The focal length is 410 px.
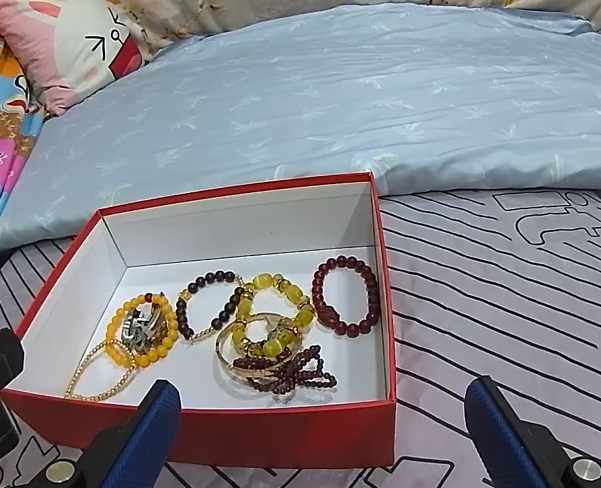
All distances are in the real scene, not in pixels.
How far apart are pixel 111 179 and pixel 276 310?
270 mm

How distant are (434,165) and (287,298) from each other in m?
0.176

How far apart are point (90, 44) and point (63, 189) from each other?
57.1 cm

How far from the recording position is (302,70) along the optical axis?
64.5cm

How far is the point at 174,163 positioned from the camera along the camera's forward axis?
0.428 m

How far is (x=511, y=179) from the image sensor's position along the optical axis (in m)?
0.345

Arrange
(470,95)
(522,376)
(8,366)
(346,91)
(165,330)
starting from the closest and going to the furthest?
1. (8,366)
2. (522,376)
3. (165,330)
4. (470,95)
5. (346,91)

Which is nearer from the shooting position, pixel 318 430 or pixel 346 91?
pixel 318 430

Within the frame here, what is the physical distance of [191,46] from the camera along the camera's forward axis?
0.948 metres

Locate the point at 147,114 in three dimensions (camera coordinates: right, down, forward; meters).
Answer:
(-0.237, -0.203, 0.595)

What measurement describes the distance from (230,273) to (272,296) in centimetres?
4.1

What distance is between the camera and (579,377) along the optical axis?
0.196 meters

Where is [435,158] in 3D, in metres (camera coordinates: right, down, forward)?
(0.118, -0.077, 0.351)

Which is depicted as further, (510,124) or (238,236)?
(510,124)

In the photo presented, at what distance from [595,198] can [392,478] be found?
34.5 cm

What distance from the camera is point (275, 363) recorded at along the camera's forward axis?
235 millimetres

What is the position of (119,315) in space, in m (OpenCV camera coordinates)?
(-0.141, 0.053, 0.300)

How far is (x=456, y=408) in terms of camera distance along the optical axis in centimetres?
20.3

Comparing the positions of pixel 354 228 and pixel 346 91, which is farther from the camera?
pixel 346 91

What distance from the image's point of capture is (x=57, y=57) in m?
0.741

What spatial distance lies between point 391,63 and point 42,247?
57.3cm

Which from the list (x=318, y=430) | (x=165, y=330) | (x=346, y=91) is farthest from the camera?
(x=346, y=91)

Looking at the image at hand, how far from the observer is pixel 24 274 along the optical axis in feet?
1.265
